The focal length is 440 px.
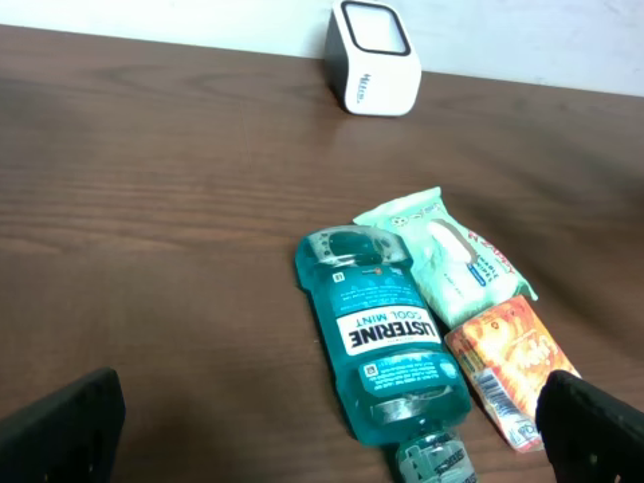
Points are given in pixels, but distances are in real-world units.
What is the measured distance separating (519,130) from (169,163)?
1.424 feet

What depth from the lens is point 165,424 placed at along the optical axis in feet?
0.697

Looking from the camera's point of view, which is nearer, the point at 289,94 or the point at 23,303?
the point at 23,303

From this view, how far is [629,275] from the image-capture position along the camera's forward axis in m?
0.378

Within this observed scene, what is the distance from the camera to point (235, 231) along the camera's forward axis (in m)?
0.318

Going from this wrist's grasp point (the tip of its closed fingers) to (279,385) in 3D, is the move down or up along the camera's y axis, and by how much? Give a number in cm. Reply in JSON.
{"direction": "down", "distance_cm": 4.5}

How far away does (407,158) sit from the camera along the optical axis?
0.443 meters

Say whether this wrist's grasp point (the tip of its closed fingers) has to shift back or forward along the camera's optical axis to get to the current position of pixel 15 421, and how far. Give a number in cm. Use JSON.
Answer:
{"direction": "back", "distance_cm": 2.3}

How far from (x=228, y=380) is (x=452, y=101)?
0.487 metres

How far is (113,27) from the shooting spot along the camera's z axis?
503 millimetres

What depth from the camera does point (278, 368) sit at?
24.7 centimetres

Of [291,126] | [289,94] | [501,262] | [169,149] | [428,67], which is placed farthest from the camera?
[428,67]

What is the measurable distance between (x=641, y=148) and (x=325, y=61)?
0.459 meters

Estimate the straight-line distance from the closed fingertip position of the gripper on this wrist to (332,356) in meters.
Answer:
0.145

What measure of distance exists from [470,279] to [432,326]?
2.26 inches

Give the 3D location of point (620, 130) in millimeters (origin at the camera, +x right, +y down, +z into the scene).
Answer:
(440, -163, 631)

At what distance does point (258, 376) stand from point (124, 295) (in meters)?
0.095

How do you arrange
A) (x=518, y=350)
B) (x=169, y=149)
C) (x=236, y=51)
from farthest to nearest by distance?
(x=236, y=51), (x=169, y=149), (x=518, y=350)

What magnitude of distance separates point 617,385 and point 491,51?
0.527 m

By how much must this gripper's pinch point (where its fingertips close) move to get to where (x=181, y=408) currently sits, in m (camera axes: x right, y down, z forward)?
(-0.071, 0.050, 0.124)

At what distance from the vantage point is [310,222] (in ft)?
1.125

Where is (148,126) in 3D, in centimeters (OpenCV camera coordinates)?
(-15.5, -10.3, 39.0)

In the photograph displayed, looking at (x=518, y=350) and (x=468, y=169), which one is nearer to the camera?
(x=518, y=350)

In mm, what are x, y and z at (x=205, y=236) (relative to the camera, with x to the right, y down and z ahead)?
(-82, -3, 308)

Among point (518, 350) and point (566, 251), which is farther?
point (566, 251)

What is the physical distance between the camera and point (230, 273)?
0.949 feet

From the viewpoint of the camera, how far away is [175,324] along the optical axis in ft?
0.831
